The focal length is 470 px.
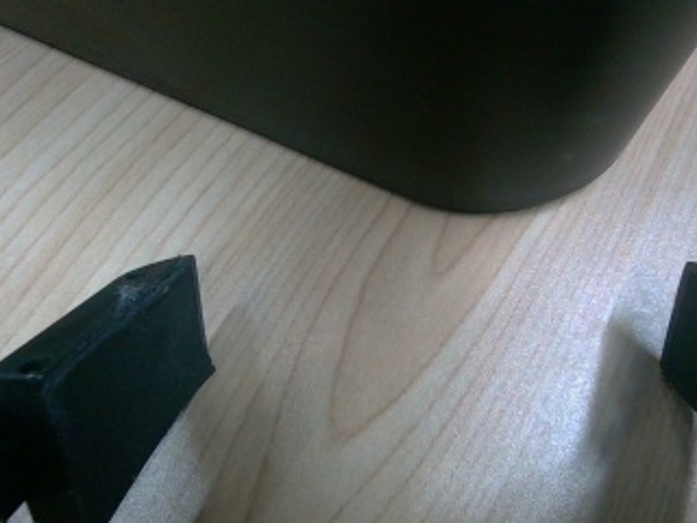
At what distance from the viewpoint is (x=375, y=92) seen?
83 mm

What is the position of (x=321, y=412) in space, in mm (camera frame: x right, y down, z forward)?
(-5, 29, 92)

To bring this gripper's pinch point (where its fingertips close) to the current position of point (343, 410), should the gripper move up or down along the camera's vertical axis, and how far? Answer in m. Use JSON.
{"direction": "down", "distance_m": 0.021}

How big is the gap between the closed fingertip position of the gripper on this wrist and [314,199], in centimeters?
3.5

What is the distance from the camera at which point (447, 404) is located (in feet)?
0.298

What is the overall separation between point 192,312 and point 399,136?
1.95 inches

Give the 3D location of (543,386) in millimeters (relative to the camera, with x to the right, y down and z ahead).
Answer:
(39, 25, 90)

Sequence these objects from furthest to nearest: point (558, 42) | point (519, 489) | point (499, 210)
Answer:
1. point (499, 210)
2. point (519, 489)
3. point (558, 42)

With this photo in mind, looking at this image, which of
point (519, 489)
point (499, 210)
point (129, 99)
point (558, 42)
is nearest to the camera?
point (558, 42)

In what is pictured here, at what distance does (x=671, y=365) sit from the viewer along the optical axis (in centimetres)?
8.4

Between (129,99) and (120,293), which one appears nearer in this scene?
(120,293)

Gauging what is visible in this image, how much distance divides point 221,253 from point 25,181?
0.177 feet

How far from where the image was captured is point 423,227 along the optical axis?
0.352 feet

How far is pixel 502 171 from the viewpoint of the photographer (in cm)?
9.1

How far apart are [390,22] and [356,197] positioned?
48 mm

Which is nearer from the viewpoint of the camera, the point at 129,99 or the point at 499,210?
the point at 499,210

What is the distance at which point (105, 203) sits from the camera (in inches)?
4.58

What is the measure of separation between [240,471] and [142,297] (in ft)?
0.127

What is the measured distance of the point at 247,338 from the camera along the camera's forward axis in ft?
0.327

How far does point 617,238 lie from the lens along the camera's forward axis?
0.336ft

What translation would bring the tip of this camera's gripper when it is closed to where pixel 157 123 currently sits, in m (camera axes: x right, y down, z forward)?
(-0.068, -0.043, 0.014)

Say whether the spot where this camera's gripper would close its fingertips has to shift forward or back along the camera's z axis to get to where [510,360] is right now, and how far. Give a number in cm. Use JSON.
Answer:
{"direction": "back", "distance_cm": 1.9}

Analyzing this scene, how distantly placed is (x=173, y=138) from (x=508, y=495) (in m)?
0.111

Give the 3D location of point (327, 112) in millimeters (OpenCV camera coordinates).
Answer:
(-4, -30, 96)

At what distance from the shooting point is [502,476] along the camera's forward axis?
84 mm

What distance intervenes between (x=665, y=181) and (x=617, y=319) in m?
0.039
